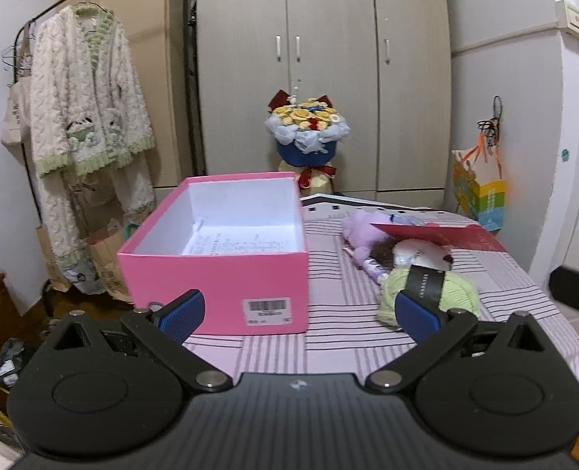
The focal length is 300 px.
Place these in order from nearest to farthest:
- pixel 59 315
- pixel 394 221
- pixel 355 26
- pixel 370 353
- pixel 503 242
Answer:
pixel 370 353 < pixel 394 221 < pixel 503 242 < pixel 355 26 < pixel 59 315

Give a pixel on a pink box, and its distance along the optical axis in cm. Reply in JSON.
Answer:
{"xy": [222, 279], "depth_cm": 29.1}

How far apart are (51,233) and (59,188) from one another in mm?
160

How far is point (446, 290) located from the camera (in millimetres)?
284

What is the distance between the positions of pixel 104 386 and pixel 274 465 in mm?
42

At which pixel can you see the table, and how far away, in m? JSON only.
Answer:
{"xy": [277, 352], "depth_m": 0.308}

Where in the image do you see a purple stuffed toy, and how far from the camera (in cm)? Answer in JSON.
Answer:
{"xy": [359, 230], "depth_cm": 46.7}

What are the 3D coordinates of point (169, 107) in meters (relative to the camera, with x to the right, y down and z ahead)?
(-0.531, -0.551, 1.140)

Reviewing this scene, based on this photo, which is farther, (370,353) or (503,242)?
(503,242)

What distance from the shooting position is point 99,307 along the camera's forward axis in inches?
51.08

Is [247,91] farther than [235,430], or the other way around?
[247,91]

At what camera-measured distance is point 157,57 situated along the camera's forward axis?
1.030 metres

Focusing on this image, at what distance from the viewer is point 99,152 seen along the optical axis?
86.5cm

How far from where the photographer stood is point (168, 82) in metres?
1.089

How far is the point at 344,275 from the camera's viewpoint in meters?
0.438

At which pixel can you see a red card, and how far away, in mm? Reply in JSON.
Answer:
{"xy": [441, 236], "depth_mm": 337}

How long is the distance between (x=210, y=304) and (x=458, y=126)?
1.257 meters

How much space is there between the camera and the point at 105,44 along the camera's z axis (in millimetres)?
804

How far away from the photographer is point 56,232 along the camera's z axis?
0.802 meters

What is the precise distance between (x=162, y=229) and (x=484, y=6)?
1.245 metres

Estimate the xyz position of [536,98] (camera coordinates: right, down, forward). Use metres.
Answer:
(0.702, -0.381, 0.557)
